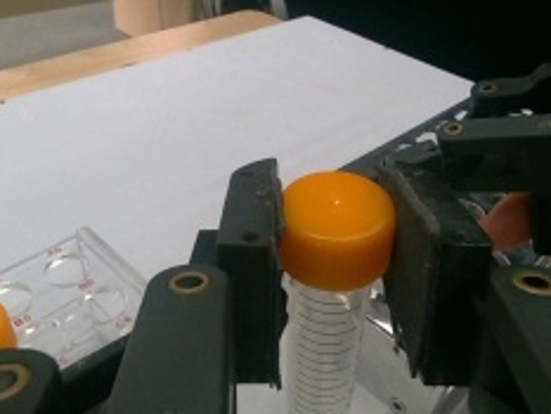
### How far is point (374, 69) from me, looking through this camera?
Approx. 21.6 inches

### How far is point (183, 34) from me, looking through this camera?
Approx. 24.6 inches

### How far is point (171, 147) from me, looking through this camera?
Approx. 15.6 inches

